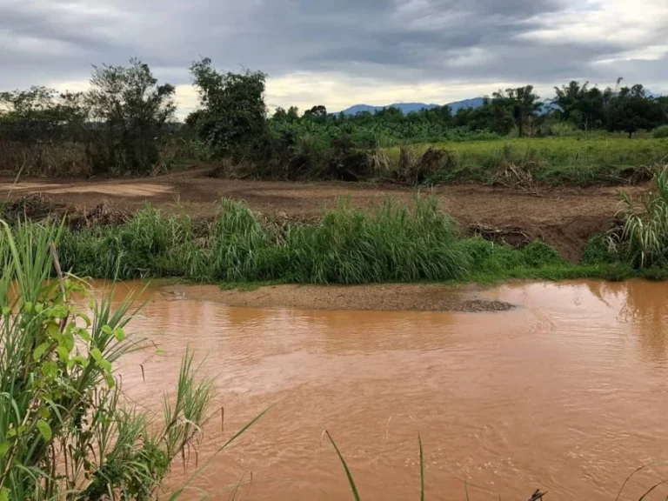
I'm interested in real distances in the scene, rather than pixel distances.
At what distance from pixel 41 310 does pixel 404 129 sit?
2478 cm

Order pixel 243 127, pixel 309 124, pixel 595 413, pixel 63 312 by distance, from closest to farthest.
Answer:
1. pixel 63 312
2. pixel 595 413
3. pixel 243 127
4. pixel 309 124

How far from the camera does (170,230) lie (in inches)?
438

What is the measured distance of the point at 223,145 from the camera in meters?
19.9

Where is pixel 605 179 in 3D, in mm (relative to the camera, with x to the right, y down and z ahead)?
(6365, -1660, 14734)

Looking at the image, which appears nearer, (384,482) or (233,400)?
(384,482)

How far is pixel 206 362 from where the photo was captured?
6.51 meters

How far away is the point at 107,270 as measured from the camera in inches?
420

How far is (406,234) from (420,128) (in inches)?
693

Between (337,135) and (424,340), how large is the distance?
14.5 metres

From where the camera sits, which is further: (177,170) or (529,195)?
(177,170)

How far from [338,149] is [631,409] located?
13.7 metres

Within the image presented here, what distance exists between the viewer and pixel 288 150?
62.9ft

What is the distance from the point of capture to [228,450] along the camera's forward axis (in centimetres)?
447

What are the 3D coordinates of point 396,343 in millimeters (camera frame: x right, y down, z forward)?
(698, 1040, 7066)

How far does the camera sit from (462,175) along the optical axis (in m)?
16.1

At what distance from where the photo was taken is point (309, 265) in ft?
32.9

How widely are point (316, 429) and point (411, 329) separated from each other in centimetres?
301

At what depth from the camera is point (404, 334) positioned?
7410 millimetres

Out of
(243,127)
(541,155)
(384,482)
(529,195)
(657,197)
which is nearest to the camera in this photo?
(384,482)

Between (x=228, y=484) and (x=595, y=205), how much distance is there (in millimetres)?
10493

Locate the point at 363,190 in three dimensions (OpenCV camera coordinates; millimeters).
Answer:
(739, -1533, 15961)

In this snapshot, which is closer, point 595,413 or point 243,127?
point 595,413
